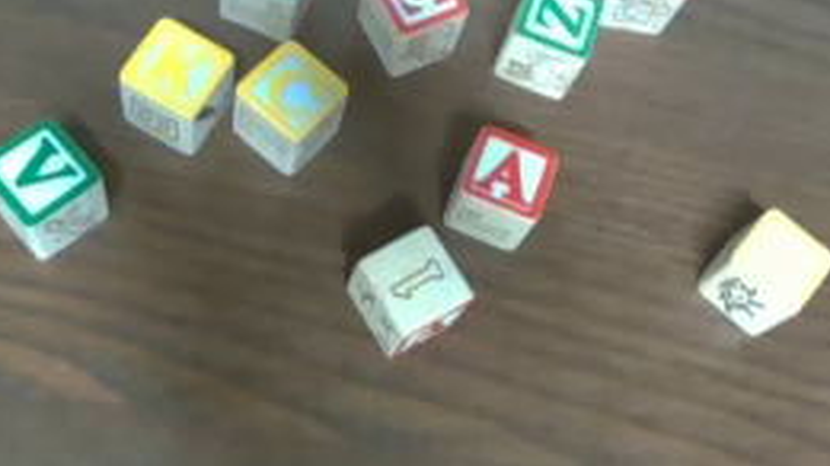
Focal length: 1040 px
<question>How wide does the hand have to open to take the block located at 410,292? Say it as you would aloud.</question>
<answer>three centimetres</answer>
<question>To pick up the wooden cube located at 764,279, how wide is it across? Say it as you would aloud.</question>
<answer>three centimetres</answer>
